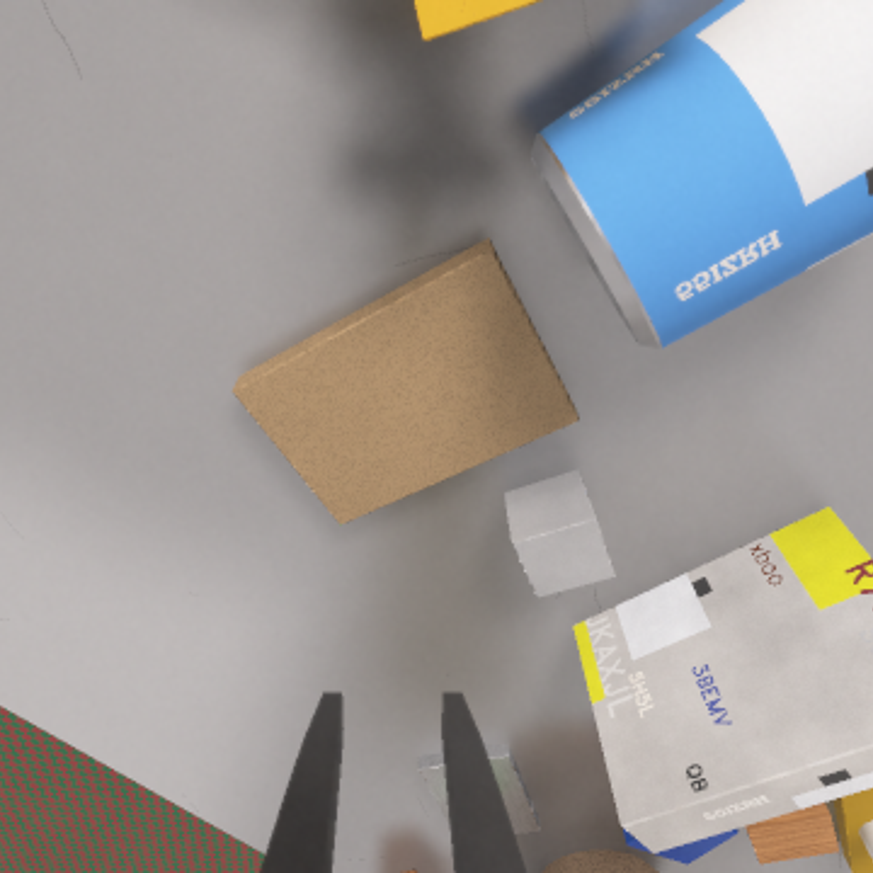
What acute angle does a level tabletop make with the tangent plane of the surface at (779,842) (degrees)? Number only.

0

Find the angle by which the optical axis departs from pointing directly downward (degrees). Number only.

33

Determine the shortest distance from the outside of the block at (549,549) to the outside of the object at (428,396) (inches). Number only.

1

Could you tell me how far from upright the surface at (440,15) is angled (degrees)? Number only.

90

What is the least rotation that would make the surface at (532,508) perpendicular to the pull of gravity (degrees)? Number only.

90

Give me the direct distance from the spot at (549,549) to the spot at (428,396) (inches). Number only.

3

